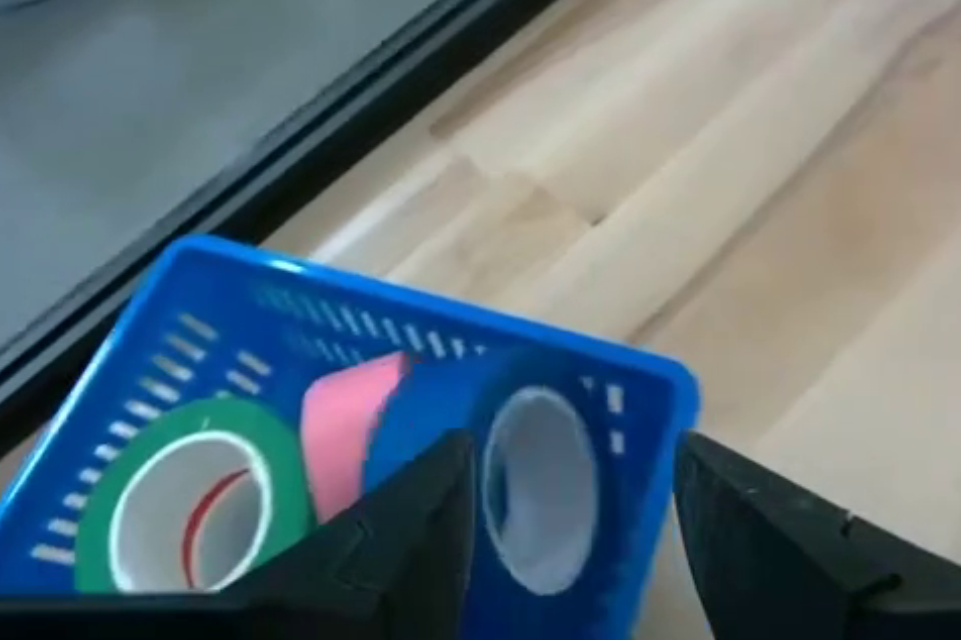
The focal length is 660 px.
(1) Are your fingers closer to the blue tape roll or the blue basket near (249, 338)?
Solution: Of the blue tape roll and the blue basket, the fingers are closer to the blue tape roll.
